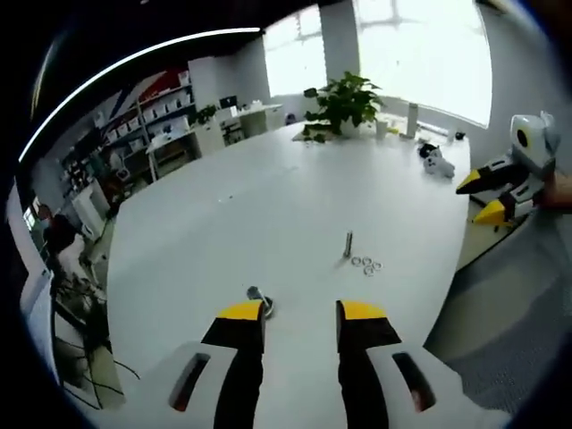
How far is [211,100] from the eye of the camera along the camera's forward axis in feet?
12.948

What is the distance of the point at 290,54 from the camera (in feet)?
8.746

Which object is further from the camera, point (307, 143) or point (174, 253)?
point (307, 143)

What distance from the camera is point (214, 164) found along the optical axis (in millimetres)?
833

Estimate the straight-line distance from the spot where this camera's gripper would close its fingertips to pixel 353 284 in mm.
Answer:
206

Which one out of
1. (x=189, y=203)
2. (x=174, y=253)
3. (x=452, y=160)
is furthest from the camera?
(x=452, y=160)

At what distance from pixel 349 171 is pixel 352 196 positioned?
15.7 centimetres

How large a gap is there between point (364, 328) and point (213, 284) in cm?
32.2

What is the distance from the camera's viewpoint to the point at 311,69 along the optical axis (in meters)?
2.576

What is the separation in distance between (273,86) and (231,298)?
441.5 centimetres

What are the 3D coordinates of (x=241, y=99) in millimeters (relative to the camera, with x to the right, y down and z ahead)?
(-1579, -3344, 4428)

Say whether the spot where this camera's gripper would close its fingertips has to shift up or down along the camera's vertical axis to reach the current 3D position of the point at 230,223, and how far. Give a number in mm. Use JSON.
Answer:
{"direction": "up", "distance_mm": 36}

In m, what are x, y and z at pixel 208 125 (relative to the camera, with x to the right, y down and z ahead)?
(-1.333, -1.387, 2.370)

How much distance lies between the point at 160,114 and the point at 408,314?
5.455 metres

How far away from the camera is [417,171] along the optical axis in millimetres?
587

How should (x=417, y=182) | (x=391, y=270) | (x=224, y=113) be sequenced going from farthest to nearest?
(x=224, y=113), (x=417, y=182), (x=391, y=270)

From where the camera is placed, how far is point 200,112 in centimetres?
261.1

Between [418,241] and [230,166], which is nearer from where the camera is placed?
[418,241]

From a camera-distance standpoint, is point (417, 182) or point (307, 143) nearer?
point (417, 182)

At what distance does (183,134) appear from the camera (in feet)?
7.484

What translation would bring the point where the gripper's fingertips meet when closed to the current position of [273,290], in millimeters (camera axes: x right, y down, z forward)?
(-38, 71, 180)

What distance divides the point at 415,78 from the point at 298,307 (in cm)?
264.0

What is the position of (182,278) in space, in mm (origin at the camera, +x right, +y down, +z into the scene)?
(-241, 126, 331)

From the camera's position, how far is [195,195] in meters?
0.602

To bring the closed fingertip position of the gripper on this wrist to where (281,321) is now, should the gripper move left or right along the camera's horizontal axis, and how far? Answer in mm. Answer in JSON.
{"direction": "left", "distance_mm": 21}

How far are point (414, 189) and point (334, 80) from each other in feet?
2.300

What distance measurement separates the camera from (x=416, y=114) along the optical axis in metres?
0.838
